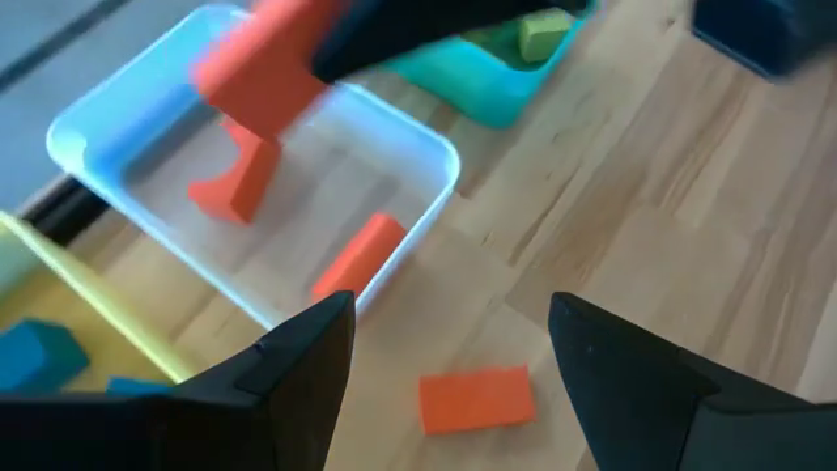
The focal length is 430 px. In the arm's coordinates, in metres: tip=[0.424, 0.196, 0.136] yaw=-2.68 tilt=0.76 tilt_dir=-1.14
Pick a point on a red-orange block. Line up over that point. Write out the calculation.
Red-orange block: pixel (478, 398)
Going straight down, the gripper lands at: (432, 373)
Offset right in the image ≈ 0.023 m
Offset up in the image ≈ -0.015 m
Image right, in the arm's axes = (cos(yaw), sin(yaw)) = (cos(-2.68), sin(-2.68)) = (-0.895, -0.445)
Image up, in the arm's axes = (-sin(yaw), cos(yaw)) = (0.445, -0.895)
Move = offset right × image right + offset up × image up = 0.023 × (-0.895, -0.445) + (-0.015) × (0.445, -0.895) = (-0.027, 0.003) m
Target = tip + move = (0.424, 0.196) + (-0.027, 0.003) = (0.397, 0.199) m
Length of the move = √((-0.027)² + 0.003²) = 0.027 m
Lined up already (within 0.02 m)? 0.027 ≥ 0.02, so no
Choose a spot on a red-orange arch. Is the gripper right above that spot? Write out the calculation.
Red-orange arch: pixel (237, 185)
Going straight down, the gripper lands at: (432, 373)
Offset right in the image ≈ -0.114 m
Offset up in the image ≈ 0.099 m
Image right, in the arm's axes = (cos(yaw), sin(yaw)) = (cos(-2.68), sin(-2.68)) = (-0.895, -0.445)
Image up, in the arm's axes = (-sin(yaw), cos(yaw)) = (0.445, -0.895)
Move = offset right × image right + offset up × image up = -0.114 × (-0.895, -0.445) + 0.099 × (0.445, -0.895) = (0.146, -0.038) m
Target = tip + move = (0.424, 0.196) + (0.146, -0.038) = (0.570, 0.158) m
Length of the move = √(0.146² + (-0.038)²) = 0.151 m
Lined up (within 0.02 m)? 0.151 ≥ 0.02, so no
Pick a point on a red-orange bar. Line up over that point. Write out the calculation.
Red-orange bar: pixel (356, 259)
Going straight down, the gripper lands at: (432, 373)
Offset right in the image ≈ -0.043 m
Offset up in the image ≈ 0.056 m
Image right, in the arm's axes = (cos(yaw), sin(yaw)) = (cos(-2.68), sin(-2.68)) = (-0.895, -0.445)
Image up, in the arm's axes = (-sin(yaw), cos(yaw)) = (0.445, -0.895)
Move = offset right × image right + offset up × image up = -0.043 × (-0.895, -0.445) + 0.056 × (0.445, -0.895) = (0.063, -0.031) m
Target = tip + move = (0.424, 0.196) + (0.063, -0.031) = (0.487, 0.165) m
Length of the move = √(0.063² + (-0.031)²) = 0.070 m
Lined up already (within 0.02 m)? 0.070 ≥ 0.02, so no
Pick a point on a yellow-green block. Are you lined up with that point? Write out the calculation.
Yellow-green block: pixel (543, 33)
Going straight down, the gripper lands at: (432, 373)
Offset right in the image ≈ 0.078 m
Offset up in the image ≈ 0.227 m
Image right, in the arm's axes = (cos(yaw), sin(yaw)) = (cos(-2.68), sin(-2.68)) = (-0.895, -0.445)
Image up, in the arm's axes = (-sin(yaw), cos(yaw)) = (0.445, -0.895)
Move = offset right × image right + offset up × image up = 0.078 × (-0.895, -0.445) + 0.227 × (0.445, -0.895) = (0.031, -0.238) m
Target = tip + move = (0.424, 0.196) + (0.031, -0.238) = (0.455, -0.042) m
Length of the move = √(0.031² + (-0.238)²) = 0.240 m
Lined up (within 0.02 m)? 0.240 ≥ 0.02, so no
